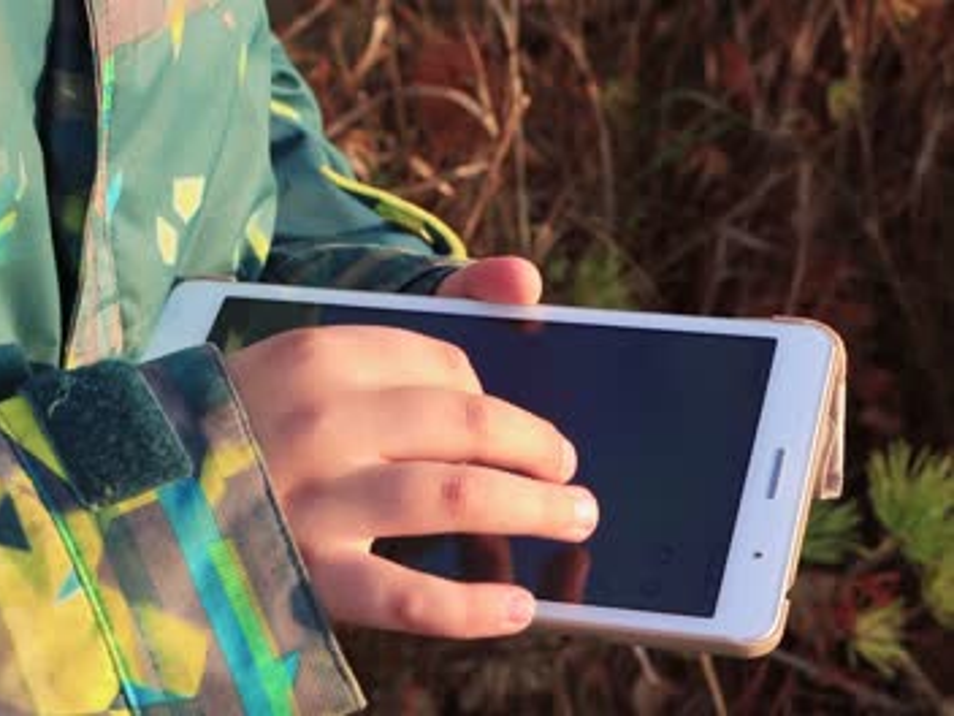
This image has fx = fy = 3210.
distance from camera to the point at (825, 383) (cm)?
About 94 centimetres.
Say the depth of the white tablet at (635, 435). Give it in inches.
Approximately 37 inches.
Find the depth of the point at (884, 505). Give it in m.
It's 1.28 metres away.
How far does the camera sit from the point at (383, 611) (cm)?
Depth: 84 centimetres.
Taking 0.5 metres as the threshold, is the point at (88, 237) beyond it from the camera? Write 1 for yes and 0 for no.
1
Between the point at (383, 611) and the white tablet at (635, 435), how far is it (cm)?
Around 14 centimetres.
